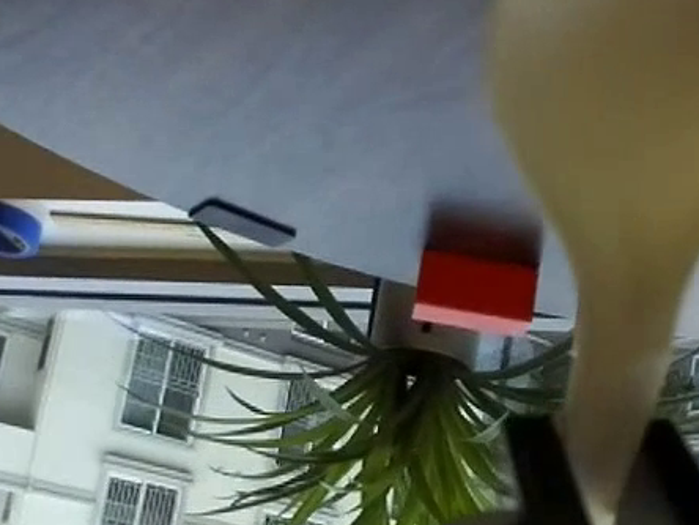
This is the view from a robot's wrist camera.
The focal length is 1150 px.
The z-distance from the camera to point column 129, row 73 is eighteen inches.
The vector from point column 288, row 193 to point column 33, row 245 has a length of twenty-nine inches.
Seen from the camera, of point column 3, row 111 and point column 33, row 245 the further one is point column 33, row 245.
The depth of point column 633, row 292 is six inches.
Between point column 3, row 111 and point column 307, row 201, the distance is six inches.
